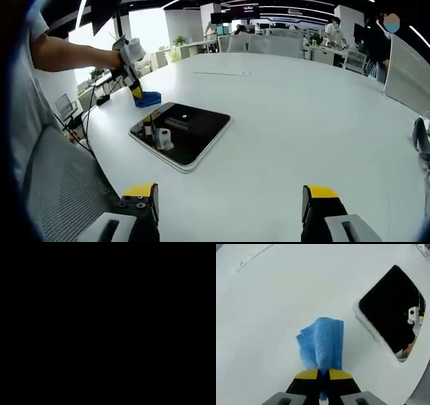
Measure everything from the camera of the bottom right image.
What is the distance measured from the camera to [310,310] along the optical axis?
170mm

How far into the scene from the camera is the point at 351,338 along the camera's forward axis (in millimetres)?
163

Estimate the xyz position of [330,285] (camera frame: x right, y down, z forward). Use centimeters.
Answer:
(1.4, -7.3, 18.1)

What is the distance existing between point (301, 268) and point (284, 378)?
0.704 feet

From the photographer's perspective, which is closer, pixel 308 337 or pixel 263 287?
pixel 308 337

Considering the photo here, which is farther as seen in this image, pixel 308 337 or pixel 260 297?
pixel 260 297

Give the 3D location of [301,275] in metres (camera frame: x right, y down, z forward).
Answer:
(-0.043, -0.099, 0.184)

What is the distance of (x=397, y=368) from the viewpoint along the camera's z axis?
15.4 centimetres

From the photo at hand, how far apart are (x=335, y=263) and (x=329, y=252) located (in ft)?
0.14

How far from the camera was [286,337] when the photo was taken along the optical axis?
0.523 ft

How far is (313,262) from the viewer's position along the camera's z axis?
0.19m

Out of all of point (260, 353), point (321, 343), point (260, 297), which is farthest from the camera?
point (260, 297)

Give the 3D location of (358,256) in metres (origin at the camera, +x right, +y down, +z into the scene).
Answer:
(0.091, -0.175, 0.205)

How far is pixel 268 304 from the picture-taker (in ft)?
0.56

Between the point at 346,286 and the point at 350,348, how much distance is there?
0.377 feet

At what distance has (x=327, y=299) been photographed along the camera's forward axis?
6.90 inches

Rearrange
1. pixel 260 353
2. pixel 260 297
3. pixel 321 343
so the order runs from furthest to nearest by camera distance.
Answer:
pixel 260 297 → pixel 260 353 → pixel 321 343

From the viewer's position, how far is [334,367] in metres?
0.11

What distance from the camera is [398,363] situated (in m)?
0.16

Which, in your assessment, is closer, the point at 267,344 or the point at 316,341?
the point at 316,341

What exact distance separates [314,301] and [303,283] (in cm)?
4.5

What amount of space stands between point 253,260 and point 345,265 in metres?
0.26

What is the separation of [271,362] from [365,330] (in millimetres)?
175
